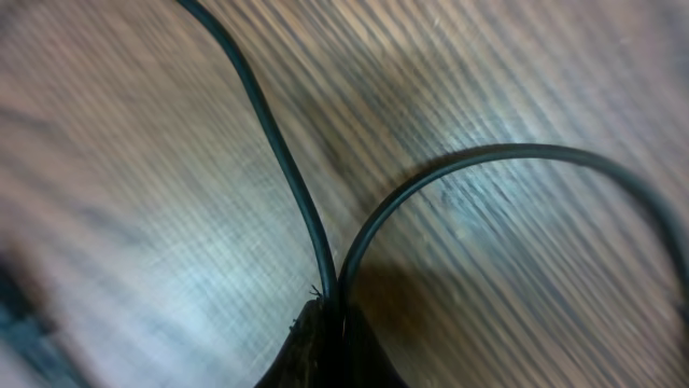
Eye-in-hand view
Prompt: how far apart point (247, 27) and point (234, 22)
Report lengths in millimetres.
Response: About 4 millimeters

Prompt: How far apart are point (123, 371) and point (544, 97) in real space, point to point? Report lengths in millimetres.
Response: About 161 millimeters

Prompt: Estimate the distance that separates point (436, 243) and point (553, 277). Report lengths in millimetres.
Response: About 35 millimeters

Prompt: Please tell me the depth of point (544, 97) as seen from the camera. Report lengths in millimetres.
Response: About 96 millimeters

